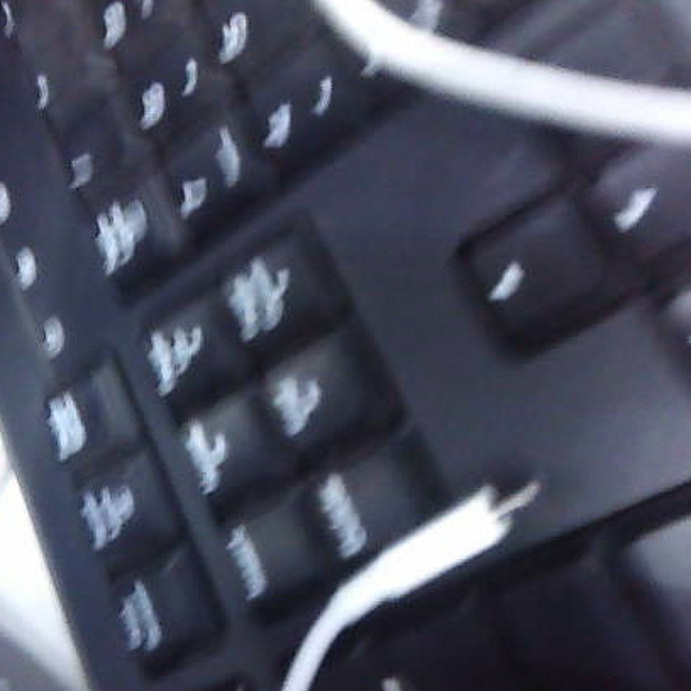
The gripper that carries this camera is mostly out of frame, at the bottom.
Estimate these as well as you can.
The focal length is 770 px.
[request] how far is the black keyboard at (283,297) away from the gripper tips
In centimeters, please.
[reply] Roughly 6.3 cm.
